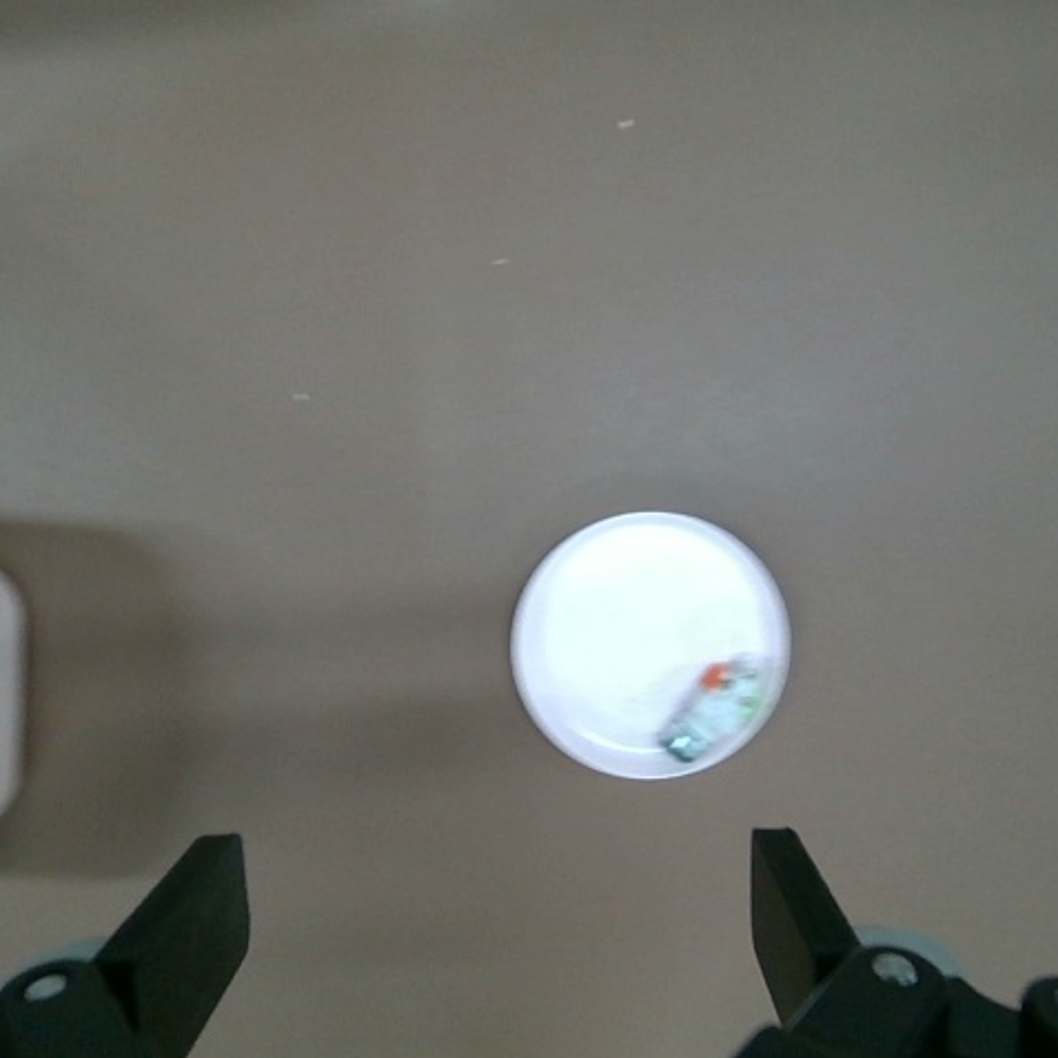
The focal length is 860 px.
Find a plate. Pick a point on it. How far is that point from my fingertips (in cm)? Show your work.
Where the fingertips would meet: at (498, 848), depth ≈ 16.4 cm
Plate: at (650, 608), depth ≈ 60.2 cm
Ahead = object depth - fingertip depth = 60.2 - 16.4 = 43.8 cm
Right of the fingertips ≈ 7.8 cm
Down from the fingertips ≈ -0.9 cm
Distance = √(ahead² + right² + down²) = √(43.8² + 7.8² + (-0.9)²) = 44.5 cm
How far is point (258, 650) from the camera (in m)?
0.609
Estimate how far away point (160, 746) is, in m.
0.613
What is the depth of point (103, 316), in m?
0.599
